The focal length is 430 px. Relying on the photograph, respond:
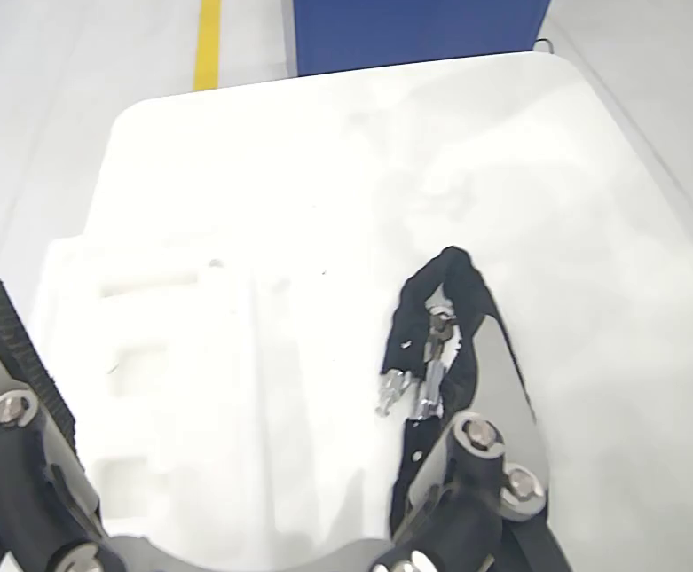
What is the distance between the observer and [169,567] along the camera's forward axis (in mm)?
56

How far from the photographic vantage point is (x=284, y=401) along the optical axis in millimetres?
343

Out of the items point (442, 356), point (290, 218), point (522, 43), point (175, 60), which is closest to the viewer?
point (442, 356)

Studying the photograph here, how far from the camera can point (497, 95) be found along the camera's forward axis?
55.4cm

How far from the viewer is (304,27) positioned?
1.053 m

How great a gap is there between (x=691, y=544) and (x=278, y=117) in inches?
21.43

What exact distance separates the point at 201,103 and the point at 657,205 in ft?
1.726

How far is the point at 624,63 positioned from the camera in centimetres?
172.2

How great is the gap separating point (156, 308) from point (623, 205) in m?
0.453

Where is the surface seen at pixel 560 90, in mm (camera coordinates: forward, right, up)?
(559, 251, 231)

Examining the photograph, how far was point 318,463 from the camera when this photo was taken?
31.7 cm

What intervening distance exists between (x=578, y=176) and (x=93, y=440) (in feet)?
1.695

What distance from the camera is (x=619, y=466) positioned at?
0.327m

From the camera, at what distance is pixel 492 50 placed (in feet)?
3.982

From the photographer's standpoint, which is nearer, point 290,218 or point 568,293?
point 568,293

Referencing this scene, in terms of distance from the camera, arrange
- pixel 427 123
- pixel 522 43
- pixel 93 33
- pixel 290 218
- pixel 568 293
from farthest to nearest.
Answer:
pixel 93 33
pixel 522 43
pixel 427 123
pixel 290 218
pixel 568 293

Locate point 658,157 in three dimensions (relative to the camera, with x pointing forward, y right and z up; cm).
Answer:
(146.2, 93.9, 38.9)

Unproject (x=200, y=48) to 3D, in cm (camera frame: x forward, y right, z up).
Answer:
(172.0, -60.8, 101.6)

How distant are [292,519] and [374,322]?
17.2cm

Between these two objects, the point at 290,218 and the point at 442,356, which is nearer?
the point at 442,356

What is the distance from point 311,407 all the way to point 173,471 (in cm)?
11.7

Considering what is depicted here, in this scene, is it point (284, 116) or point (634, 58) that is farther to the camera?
point (634, 58)

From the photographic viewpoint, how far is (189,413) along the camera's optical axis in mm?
298
